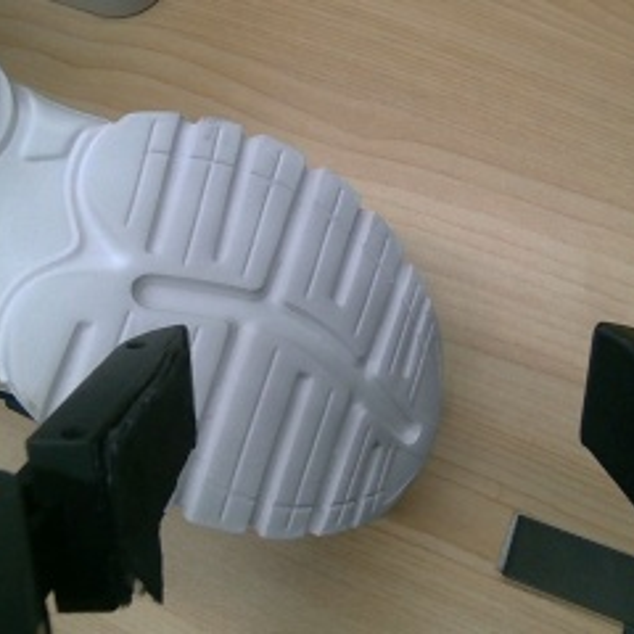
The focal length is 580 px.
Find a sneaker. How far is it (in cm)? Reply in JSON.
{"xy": [11, 231], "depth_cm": 13.5}
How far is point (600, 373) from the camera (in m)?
0.096
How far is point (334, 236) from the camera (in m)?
0.157
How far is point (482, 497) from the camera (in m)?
0.195
